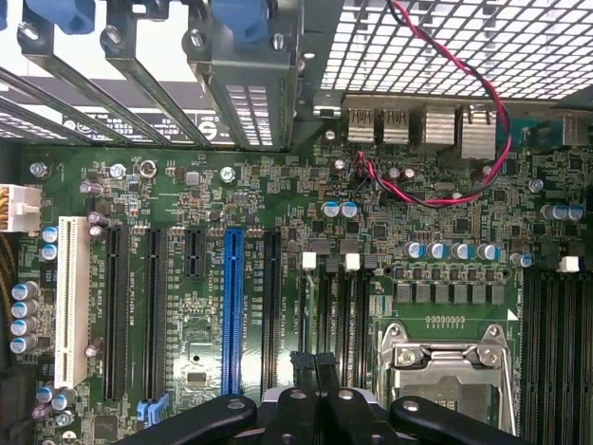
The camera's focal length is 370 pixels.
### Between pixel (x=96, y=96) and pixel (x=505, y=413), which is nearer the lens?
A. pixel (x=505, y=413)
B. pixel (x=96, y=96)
B

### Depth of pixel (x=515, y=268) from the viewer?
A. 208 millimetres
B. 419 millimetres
A

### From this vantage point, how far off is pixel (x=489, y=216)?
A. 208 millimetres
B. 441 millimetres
A

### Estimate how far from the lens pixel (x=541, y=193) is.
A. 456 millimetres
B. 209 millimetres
B

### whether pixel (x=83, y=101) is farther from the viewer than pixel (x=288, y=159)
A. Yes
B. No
B

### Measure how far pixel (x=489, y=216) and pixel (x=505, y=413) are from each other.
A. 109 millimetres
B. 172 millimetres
A

